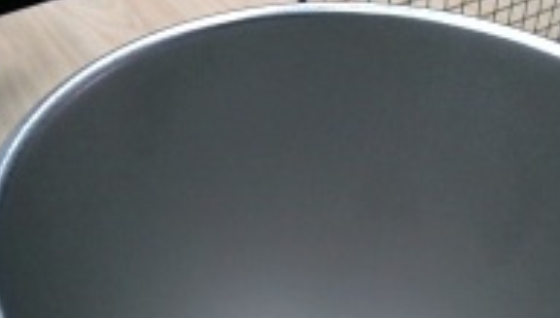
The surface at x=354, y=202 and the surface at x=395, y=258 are 1.4 cm apart.
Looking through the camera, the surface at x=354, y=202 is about 12.0 cm away.
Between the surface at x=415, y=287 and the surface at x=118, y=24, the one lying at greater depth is the surface at x=118, y=24.
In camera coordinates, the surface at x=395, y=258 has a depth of 12.3 cm.
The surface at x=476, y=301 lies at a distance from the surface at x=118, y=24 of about 47.1 cm.
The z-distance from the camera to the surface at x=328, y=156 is 11.5 cm.
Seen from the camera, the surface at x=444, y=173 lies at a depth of 11.1 cm.
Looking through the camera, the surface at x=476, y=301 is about 11.4 cm away.
